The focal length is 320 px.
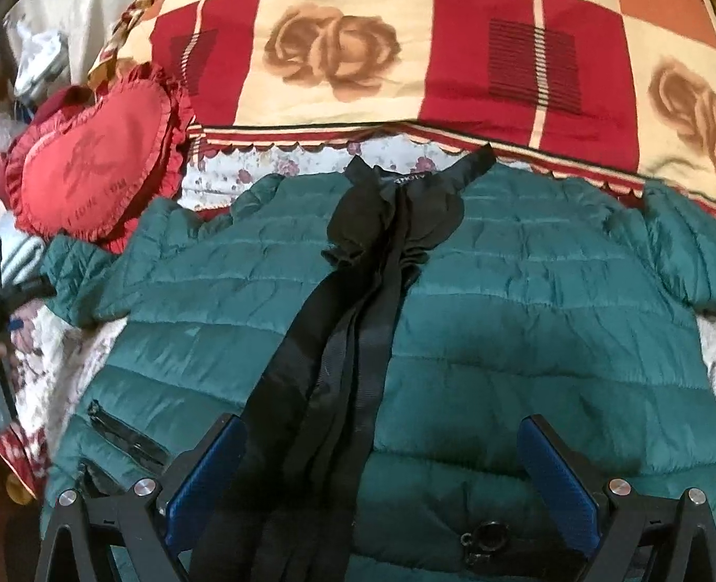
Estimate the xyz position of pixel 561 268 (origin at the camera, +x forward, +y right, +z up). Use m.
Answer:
(0.179, 0.131, 0.017)

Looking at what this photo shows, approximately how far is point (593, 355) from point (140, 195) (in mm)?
618

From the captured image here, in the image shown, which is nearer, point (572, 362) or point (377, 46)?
point (572, 362)

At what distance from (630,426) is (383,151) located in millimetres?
375

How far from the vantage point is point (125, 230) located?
0.456 meters

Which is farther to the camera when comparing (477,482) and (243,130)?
(243,130)

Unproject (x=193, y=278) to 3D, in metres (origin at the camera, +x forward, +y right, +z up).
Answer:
(0.250, -0.140, 0.013)

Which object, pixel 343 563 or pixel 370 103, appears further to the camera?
pixel 370 103

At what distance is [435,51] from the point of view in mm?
314

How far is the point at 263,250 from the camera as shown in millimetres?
261

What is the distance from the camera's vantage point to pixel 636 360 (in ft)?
0.379

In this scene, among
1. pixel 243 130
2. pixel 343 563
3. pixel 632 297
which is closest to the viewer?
pixel 343 563

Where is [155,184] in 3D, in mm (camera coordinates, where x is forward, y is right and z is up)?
(462, -351, 193)

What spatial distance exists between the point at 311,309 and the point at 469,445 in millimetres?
106

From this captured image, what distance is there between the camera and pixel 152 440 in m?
0.145

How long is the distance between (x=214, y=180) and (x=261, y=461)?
45.7 centimetres

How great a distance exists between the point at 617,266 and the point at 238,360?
0.246m

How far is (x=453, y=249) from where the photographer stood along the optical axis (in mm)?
216

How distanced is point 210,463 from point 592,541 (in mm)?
103

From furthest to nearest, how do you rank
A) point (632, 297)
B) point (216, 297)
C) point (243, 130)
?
point (243, 130), point (216, 297), point (632, 297)

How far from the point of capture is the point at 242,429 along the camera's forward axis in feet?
0.325

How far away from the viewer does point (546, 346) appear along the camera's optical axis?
138 millimetres

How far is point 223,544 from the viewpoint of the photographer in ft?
0.316
